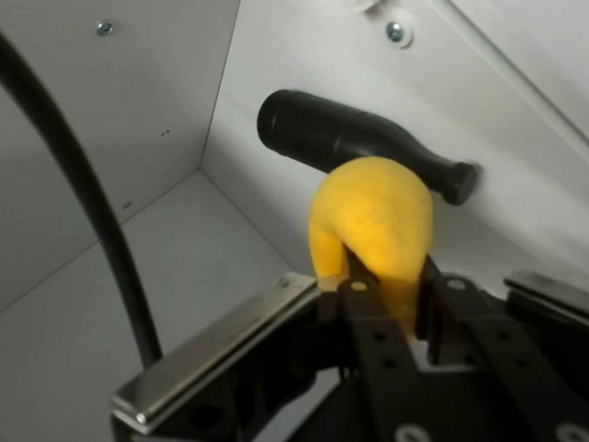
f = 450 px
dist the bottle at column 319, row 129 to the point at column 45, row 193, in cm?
14.9 centimetres.
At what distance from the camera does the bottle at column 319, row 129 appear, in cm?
22.0 centimetres.
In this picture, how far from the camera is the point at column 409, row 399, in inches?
3.0 inches.
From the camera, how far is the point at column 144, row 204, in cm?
36.9 centimetres.
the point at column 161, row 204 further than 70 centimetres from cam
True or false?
False.
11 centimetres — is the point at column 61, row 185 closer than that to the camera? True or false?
False.
